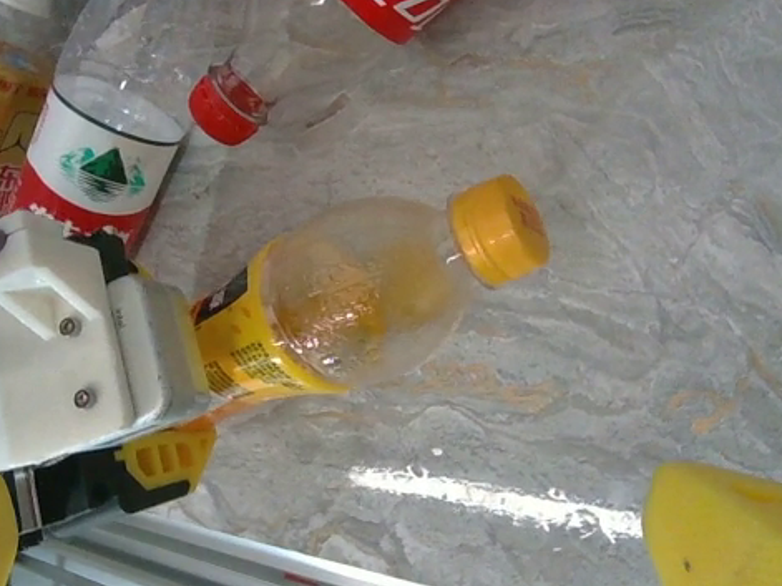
If the image were wrongly displayed as its mirror image, which way would one look from the bottle @ (344,304) to find the orange cap @ (495,221), right or left?

left

Approaching the orange cap @ (495,221) to sweep it apart from the bottle @ (344,304): come at it from the left or right, in camera terms?

left

